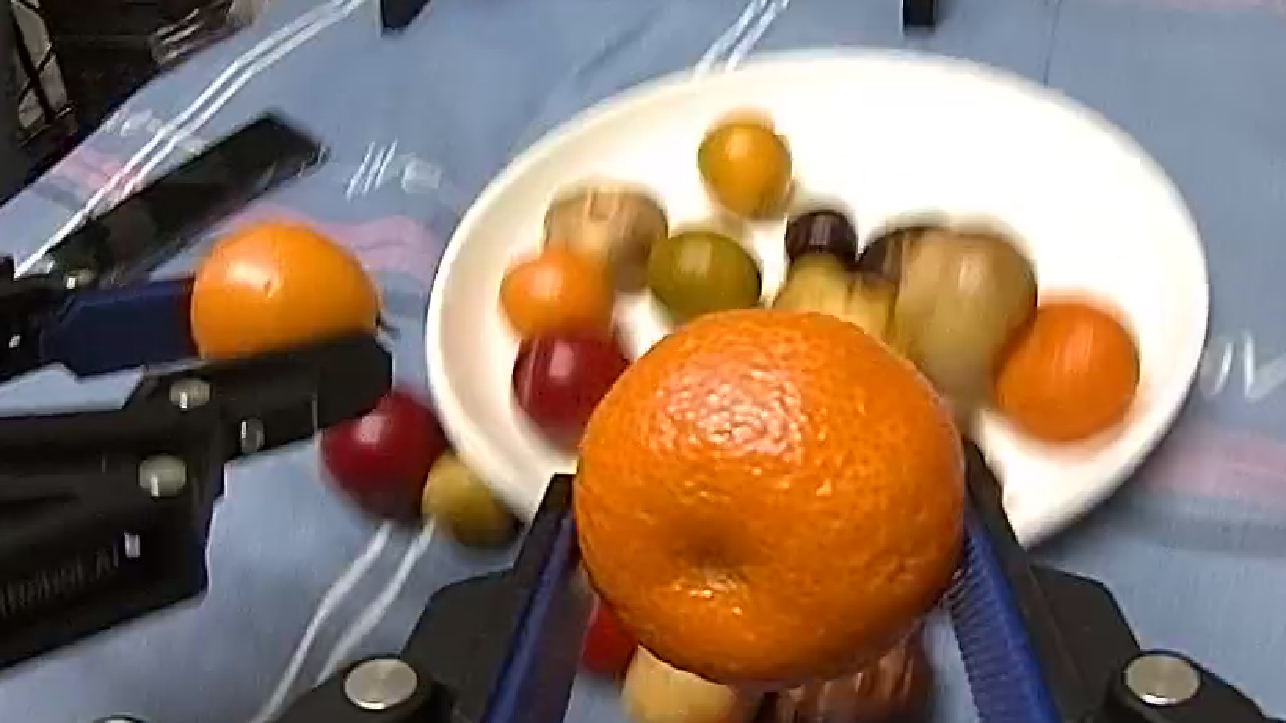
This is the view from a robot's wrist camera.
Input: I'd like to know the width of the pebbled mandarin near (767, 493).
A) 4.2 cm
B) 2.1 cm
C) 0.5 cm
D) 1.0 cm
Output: A) 4.2 cm
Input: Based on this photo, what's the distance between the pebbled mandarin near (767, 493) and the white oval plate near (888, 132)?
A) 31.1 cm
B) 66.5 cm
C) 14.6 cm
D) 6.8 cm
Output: A) 31.1 cm
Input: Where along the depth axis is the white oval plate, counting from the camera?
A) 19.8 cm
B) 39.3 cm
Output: B) 39.3 cm
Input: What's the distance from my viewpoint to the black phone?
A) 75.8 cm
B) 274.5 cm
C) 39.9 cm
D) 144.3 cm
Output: C) 39.9 cm
